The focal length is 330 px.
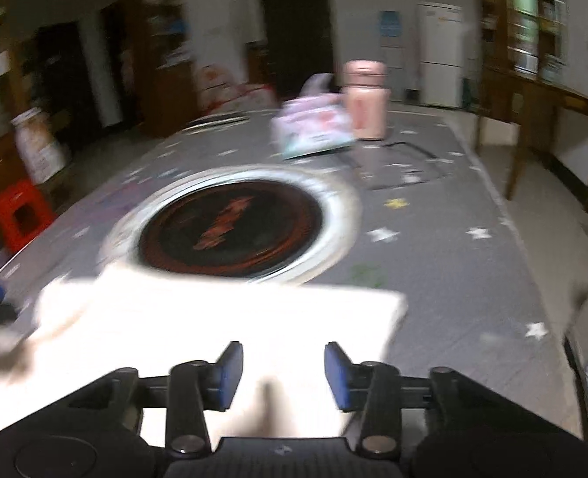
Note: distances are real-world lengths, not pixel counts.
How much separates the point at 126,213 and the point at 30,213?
1693 millimetres

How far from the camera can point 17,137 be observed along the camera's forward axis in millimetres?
1454

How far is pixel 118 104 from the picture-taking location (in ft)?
12.940

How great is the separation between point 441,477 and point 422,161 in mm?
517

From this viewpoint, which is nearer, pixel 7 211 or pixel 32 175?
pixel 7 211

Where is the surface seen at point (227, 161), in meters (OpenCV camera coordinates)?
(-0.118, -0.139, 0.560)

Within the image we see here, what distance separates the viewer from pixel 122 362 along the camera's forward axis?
8.51 inches

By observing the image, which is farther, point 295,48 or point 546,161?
point 295,48

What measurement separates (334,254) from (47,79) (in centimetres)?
497.0

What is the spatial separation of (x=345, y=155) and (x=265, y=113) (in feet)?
1.402

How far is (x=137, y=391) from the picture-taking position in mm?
76

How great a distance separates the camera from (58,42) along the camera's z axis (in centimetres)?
304.8

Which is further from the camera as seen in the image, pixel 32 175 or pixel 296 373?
pixel 32 175

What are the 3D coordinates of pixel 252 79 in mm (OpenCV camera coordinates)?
(-522, -2121, 3921)

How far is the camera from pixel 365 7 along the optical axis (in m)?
3.566

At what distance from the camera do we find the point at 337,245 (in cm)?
32.6

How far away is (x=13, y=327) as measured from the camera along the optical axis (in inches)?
9.89

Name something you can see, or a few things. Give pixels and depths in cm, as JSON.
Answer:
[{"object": "red stool", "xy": [22, 214], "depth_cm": 143.3}]
